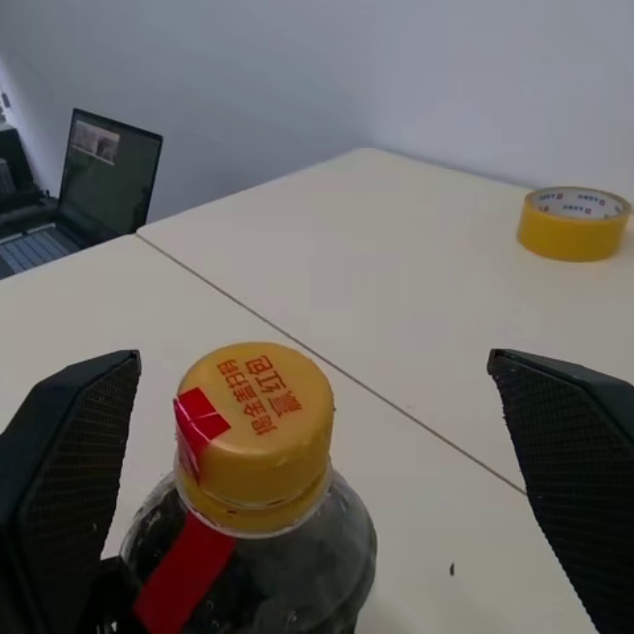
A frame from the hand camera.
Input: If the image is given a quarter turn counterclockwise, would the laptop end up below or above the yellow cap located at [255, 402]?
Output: Below
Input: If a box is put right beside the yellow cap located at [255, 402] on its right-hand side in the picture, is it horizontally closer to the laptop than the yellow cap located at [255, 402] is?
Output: No
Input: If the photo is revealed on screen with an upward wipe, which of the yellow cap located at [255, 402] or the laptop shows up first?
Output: The yellow cap
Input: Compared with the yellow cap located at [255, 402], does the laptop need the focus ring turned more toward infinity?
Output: Yes
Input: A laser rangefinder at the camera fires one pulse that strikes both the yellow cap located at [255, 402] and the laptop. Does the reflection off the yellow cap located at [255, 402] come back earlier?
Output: Yes
